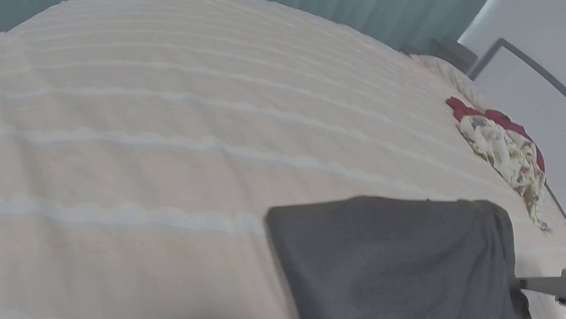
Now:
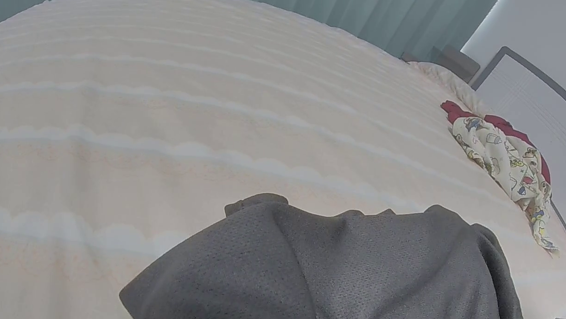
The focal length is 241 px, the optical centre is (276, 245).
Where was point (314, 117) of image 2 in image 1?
[367, 129]
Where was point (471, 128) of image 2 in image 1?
[476, 127]
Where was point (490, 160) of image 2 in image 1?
[492, 154]
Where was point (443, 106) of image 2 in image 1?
[448, 102]
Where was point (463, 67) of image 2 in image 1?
[461, 57]
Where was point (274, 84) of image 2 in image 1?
[330, 99]
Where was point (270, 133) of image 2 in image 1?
[347, 145]
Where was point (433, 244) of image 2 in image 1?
[466, 226]
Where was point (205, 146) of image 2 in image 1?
[313, 157]
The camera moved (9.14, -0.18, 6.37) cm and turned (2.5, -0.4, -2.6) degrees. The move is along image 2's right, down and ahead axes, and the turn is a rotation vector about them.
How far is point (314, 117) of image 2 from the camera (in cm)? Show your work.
Same point in image 1: (367, 129)
Lens distortion: too large to triangulate
Estimated depth ≈ 23.7 cm
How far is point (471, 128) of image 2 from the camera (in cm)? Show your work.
Same point in image 1: (476, 127)
Lens distortion: too large to triangulate
Estimated depth ≈ 39.6 cm
